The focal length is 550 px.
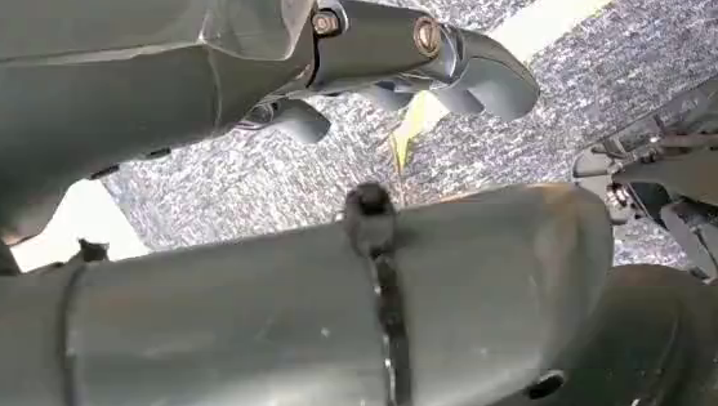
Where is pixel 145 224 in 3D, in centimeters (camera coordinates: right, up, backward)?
(-41.9, -4.5, -111.6)

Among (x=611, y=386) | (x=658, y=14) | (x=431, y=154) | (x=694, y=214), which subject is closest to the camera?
(x=611, y=386)

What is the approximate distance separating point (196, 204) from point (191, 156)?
0.296ft

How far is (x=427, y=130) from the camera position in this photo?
721 millimetres

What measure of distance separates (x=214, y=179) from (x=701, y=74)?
0.734 metres

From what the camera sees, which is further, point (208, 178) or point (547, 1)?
point (208, 178)

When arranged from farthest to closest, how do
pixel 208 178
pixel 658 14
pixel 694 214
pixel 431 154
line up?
pixel 208 178, pixel 431 154, pixel 658 14, pixel 694 214

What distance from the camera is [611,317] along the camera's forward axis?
0.122 metres

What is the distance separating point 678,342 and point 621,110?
542mm

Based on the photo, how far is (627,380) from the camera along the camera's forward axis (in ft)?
0.333

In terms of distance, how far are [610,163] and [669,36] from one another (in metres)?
0.136

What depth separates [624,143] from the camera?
58.1 centimetres

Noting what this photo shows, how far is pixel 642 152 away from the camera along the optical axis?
1.820 feet

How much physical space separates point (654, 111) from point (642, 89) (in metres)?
0.026

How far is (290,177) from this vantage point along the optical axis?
0.876 m

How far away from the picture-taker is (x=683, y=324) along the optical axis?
0.110 m

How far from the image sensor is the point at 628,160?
22.76 inches

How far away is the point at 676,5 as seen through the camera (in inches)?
20.83

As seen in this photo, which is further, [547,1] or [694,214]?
[547,1]

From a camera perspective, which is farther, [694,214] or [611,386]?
[694,214]

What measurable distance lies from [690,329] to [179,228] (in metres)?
1.037

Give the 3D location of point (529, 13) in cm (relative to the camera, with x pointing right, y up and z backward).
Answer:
(18.6, 20.6, -60.7)

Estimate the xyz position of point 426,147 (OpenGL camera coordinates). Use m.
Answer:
(0.089, 0.072, -0.730)
